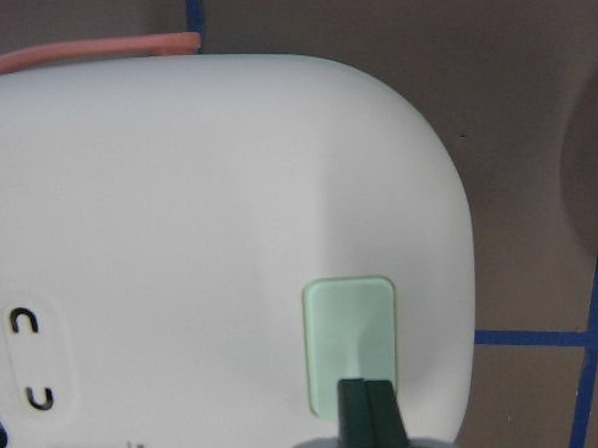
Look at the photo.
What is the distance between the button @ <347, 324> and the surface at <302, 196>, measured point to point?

4.1 centimeters.

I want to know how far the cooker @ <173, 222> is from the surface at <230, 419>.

6.6 centimeters.

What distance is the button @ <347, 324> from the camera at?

16.9 centimeters.

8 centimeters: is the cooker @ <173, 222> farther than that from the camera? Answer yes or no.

Yes.

